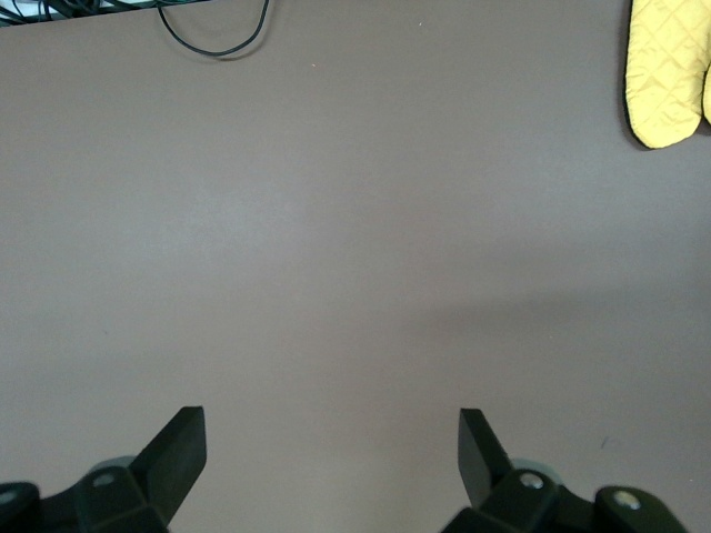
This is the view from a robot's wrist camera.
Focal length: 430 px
Could you estimate how far point (353,318) is from the camera?
(a) 0.283 metres (b) 0.621 metres (c) 0.419 metres
b
Tell me how far it is between point (274,474) and point (359,156).
(a) 0.851 metres (b) 0.279 metres (c) 1.487 metres (d) 0.487 metres
d
Distance between point (284,376) and point (553,392) please
(a) 0.393 metres (b) 0.216 metres
a
Could you estimate how far point (268,66) is from the camera?
(a) 0.597 metres (b) 0.290 metres
a
